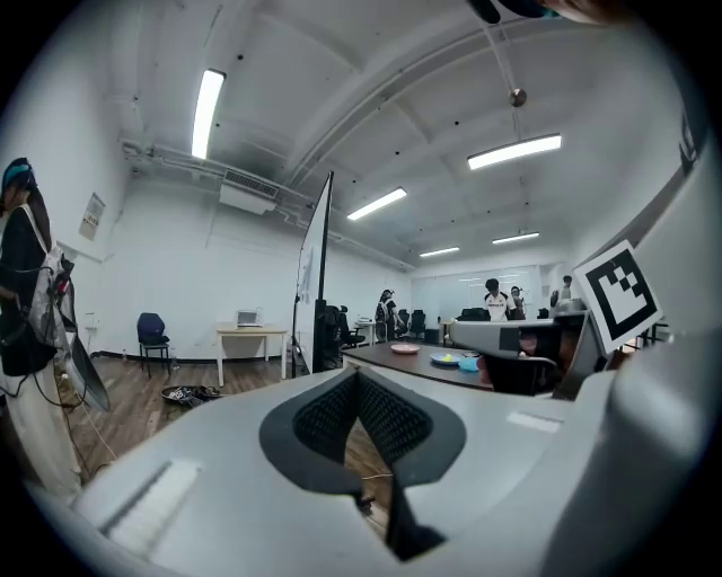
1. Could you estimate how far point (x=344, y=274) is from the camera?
approximately 4.541 meters
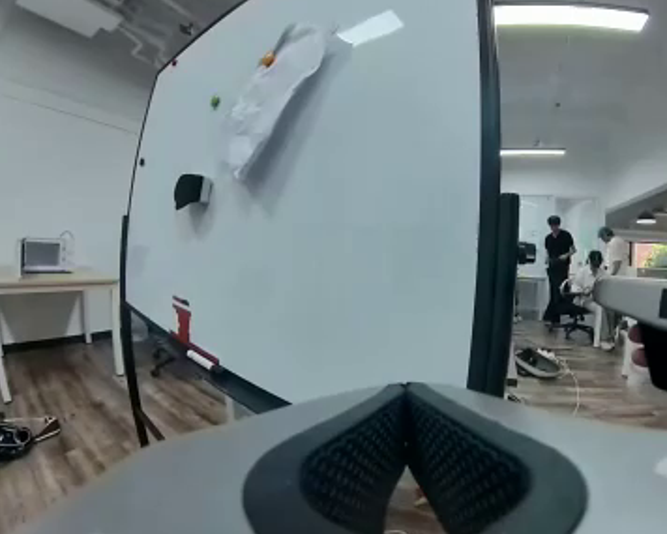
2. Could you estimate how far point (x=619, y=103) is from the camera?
approximately 2.587 meters
